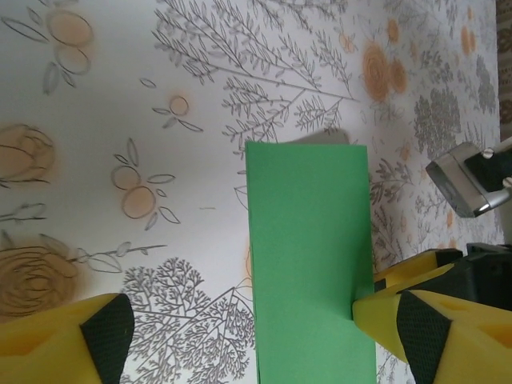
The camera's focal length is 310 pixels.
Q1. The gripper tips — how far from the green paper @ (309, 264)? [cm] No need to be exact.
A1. 9

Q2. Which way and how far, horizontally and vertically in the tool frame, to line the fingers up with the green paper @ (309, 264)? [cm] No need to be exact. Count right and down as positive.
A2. (3, 4)

